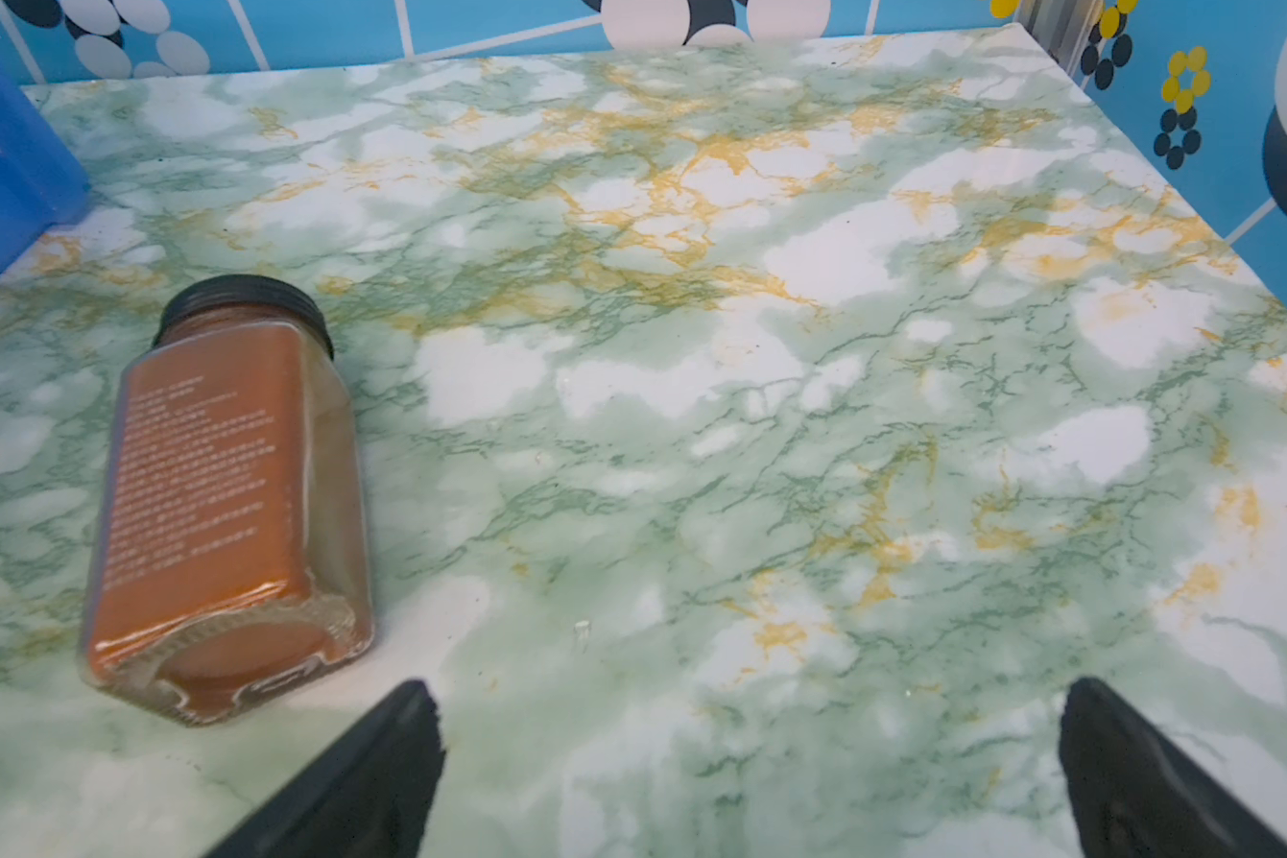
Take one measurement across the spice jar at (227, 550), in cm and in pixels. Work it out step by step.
Real size ~ 11.2 cm
Opposite edges: (227, 274), (227, 717)
Apparent size = 717 - 274 = 443 px
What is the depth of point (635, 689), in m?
0.162
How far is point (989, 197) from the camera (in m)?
0.301
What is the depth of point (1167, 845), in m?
0.070
